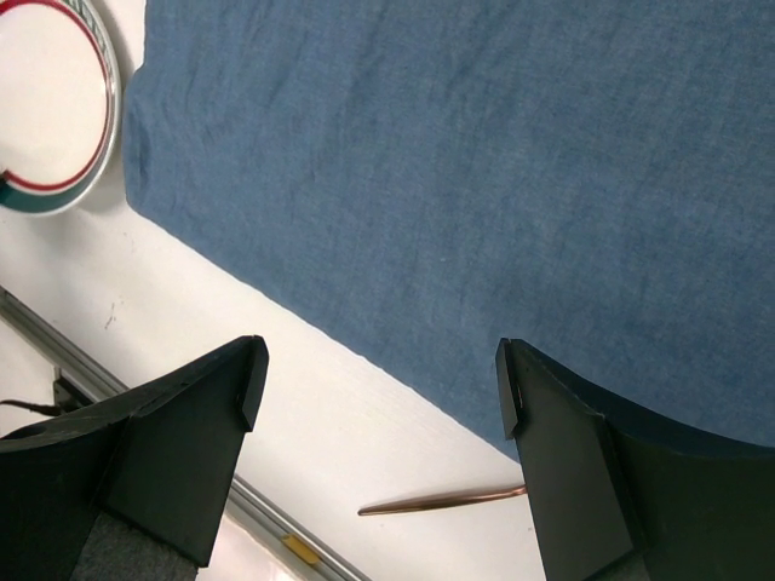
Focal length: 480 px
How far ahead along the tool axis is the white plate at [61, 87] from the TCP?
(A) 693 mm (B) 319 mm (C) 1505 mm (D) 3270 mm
B
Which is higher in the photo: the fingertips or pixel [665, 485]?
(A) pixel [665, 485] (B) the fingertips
B
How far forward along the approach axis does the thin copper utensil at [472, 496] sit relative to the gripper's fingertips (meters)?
0.010 m
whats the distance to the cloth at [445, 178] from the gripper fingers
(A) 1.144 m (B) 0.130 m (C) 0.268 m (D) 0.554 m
B
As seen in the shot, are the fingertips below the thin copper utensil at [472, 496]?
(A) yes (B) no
B
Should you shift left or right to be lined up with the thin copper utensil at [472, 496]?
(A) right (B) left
A
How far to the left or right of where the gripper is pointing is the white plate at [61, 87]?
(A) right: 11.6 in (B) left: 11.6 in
B
